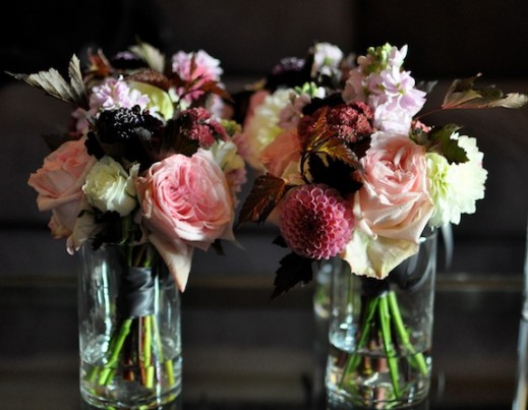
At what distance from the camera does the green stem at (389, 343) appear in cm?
127.1 centimetres

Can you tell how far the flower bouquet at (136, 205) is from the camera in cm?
118.9 centimetres

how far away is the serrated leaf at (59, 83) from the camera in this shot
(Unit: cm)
121.6 centimetres

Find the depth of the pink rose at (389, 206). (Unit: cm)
115.3 centimetres

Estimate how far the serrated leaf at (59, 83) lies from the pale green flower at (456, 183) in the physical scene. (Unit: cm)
38.3 centimetres

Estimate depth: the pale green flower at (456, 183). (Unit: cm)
117.9 centimetres

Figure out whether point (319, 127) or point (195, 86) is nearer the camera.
point (319, 127)

